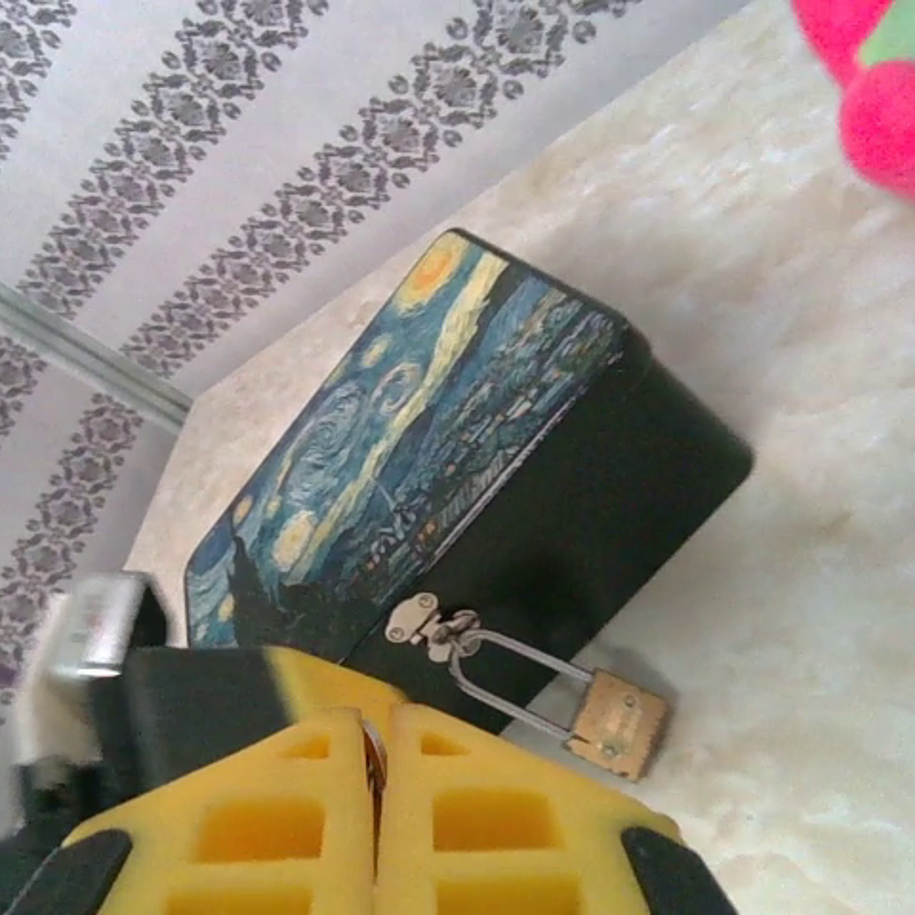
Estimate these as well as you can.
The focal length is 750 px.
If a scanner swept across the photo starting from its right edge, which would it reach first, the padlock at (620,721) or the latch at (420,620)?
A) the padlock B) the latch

A

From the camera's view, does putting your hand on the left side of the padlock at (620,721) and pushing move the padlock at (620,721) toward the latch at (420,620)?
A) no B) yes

A

